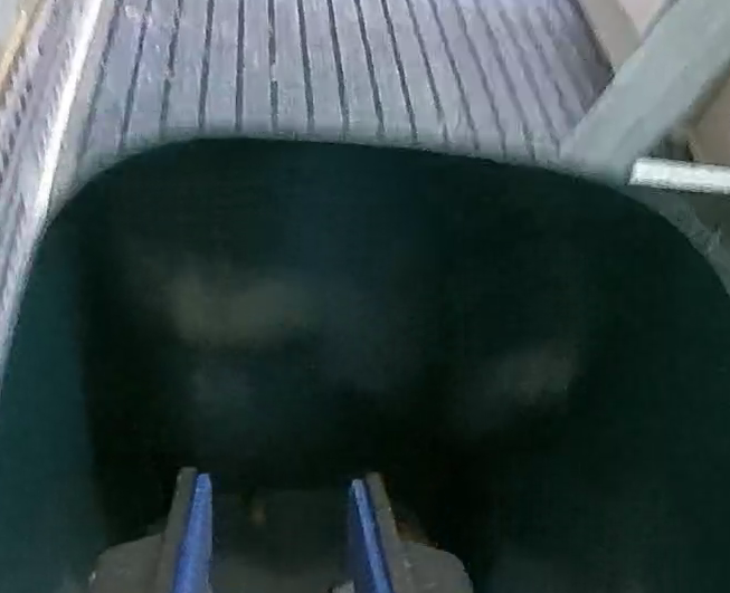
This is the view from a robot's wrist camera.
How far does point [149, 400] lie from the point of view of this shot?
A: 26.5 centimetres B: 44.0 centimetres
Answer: A
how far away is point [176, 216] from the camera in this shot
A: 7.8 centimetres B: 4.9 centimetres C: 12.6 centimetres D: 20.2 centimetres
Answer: D
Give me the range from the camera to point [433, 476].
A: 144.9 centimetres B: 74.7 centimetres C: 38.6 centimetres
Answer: C
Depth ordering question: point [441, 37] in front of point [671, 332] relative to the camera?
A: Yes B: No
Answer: B
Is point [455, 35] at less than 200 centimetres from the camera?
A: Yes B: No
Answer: A
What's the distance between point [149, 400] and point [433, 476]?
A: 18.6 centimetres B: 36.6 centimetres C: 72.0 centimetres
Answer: A
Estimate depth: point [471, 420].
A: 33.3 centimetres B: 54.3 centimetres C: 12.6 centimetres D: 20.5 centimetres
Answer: A
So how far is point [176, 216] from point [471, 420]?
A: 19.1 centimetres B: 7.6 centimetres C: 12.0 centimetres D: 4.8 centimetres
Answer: A
